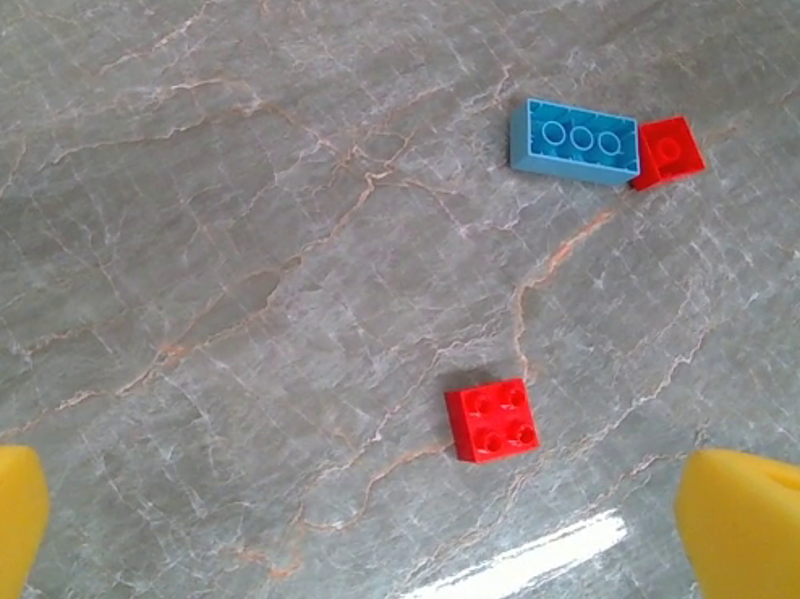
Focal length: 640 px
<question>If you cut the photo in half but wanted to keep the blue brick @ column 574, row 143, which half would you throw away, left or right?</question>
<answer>Left</answer>
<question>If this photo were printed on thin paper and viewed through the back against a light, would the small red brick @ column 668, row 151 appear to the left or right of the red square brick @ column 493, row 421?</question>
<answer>Left</answer>
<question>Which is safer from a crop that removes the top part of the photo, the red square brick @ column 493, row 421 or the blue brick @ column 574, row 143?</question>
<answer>The red square brick</answer>
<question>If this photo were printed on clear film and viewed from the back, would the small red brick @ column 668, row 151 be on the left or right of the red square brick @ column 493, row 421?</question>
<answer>Left</answer>
